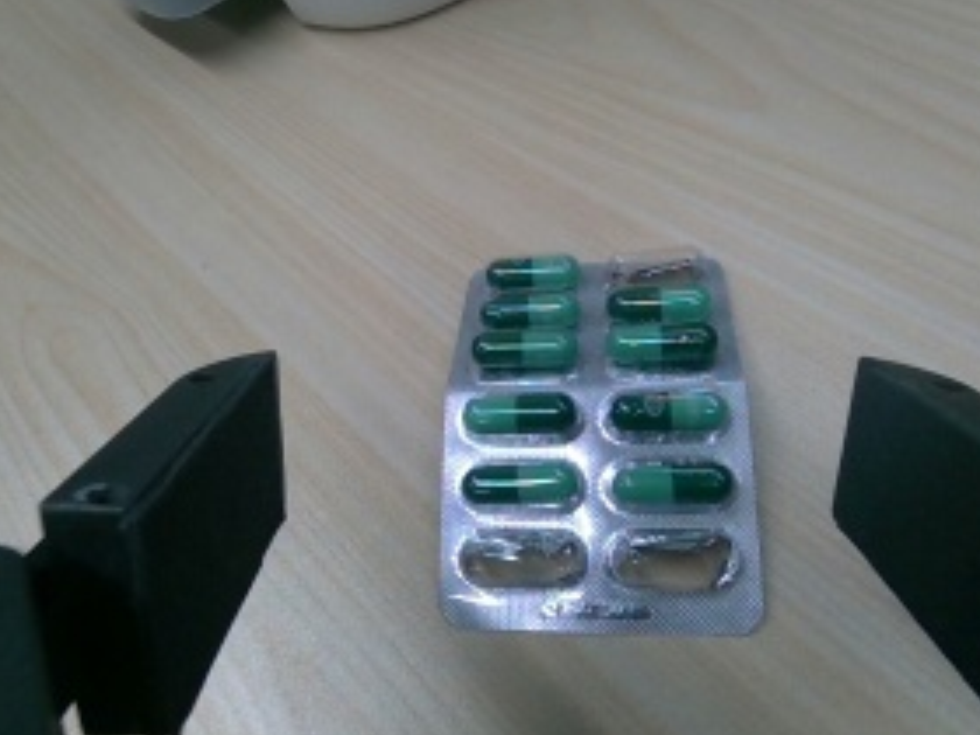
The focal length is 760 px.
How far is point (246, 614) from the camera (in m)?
0.146
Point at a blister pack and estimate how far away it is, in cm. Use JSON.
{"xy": [596, 467], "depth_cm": 14.0}
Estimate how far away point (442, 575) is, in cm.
14.1
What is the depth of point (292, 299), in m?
0.186
